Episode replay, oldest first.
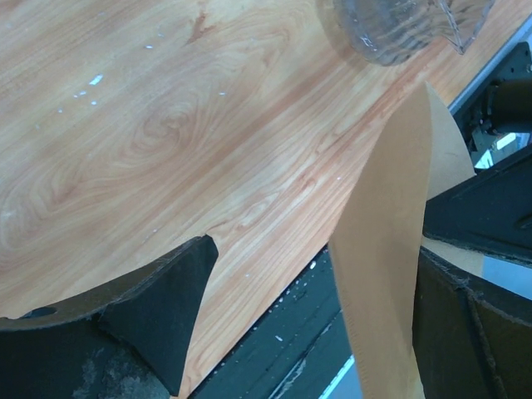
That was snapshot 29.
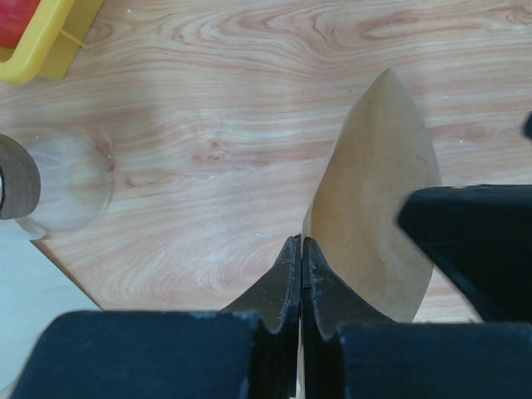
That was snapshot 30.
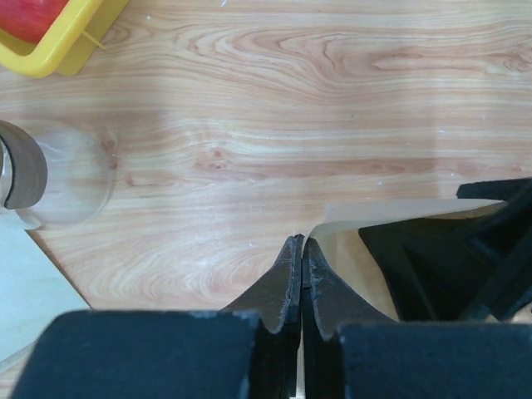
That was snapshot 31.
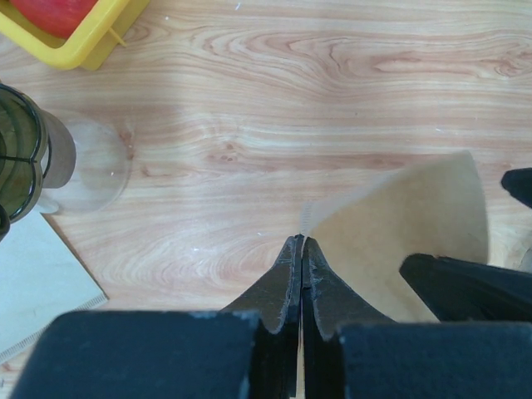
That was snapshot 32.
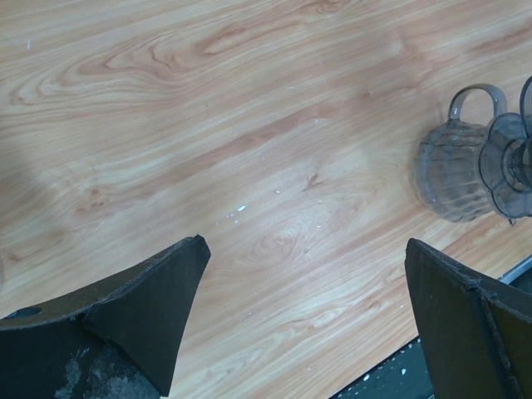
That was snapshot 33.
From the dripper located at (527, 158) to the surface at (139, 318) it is 278 mm.
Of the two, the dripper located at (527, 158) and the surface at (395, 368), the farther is the surface at (395, 368).
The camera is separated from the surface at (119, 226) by 324 mm.
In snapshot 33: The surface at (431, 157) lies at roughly 348 mm from the camera.
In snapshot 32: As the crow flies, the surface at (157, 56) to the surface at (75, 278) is 210 mm.
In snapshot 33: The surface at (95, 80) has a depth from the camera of 324 mm.
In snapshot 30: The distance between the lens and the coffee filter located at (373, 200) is 143 mm.
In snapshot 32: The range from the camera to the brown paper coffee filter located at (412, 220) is 150 mm.
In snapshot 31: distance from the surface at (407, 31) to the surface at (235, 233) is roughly 236 mm
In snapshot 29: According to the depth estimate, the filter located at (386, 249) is 126 mm from the camera.
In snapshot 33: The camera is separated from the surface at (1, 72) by 311 mm.
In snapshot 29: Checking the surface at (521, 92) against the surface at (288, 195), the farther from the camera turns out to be the surface at (521, 92).
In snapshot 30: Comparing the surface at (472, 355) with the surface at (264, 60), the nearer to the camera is the surface at (472, 355).
